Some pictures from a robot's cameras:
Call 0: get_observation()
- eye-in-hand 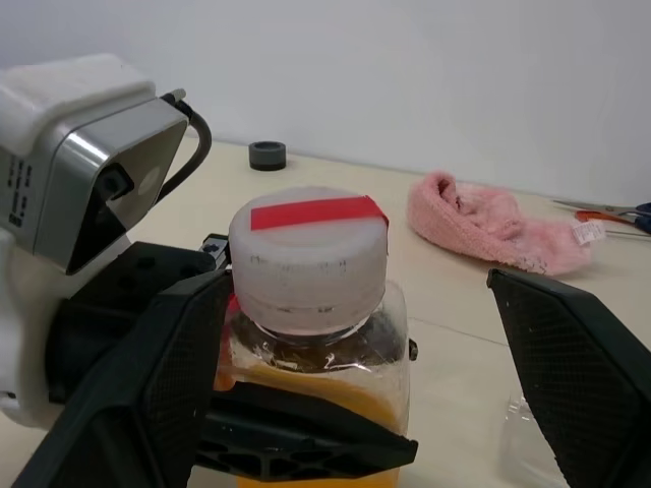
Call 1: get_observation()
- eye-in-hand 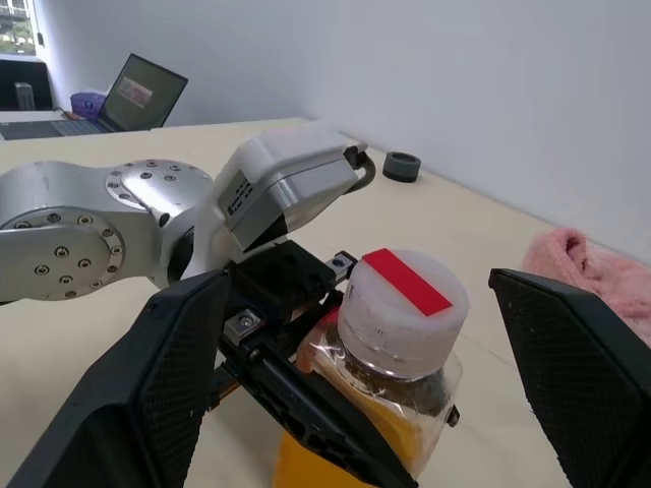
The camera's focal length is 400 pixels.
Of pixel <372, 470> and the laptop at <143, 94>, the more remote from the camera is the laptop at <143, 94>.
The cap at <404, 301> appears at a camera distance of 0.123 m.
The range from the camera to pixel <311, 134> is 0.139 m.
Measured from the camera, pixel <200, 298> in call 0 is 0.079 m away.
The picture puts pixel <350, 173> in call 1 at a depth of 0.146 m.
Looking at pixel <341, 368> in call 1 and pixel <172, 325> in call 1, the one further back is pixel <341, 368> in call 1.
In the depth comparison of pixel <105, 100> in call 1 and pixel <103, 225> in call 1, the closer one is pixel <103, 225> in call 1.
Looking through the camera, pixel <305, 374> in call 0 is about 0.106 m away.
